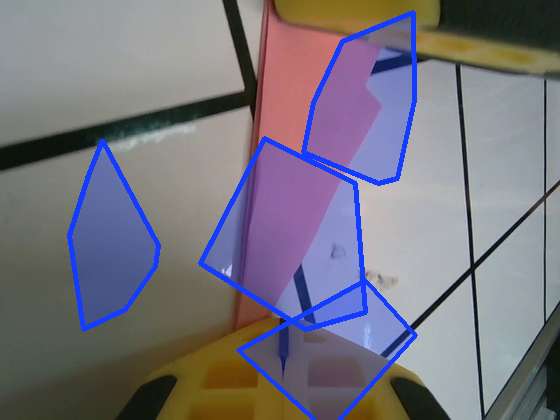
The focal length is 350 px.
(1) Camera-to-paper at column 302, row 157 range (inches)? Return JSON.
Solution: {"result_in": 3.7}
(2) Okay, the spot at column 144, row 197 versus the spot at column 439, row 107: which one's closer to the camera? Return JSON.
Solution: {"result": "spot at column 144, row 197"}
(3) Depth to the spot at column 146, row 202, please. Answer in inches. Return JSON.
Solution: {"result_in": 2.8}
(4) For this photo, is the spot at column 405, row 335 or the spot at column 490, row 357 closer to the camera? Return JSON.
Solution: {"result": "spot at column 405, row 335"}
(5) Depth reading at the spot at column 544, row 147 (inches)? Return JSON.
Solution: {"result_in": 8.2}
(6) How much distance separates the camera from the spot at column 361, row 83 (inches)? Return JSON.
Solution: {"result_in": 4.1}
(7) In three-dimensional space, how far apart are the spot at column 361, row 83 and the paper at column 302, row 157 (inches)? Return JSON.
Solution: {"result_in": 1.3}
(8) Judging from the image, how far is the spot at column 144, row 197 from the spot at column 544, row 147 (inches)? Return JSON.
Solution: {"result_in": 9.4}
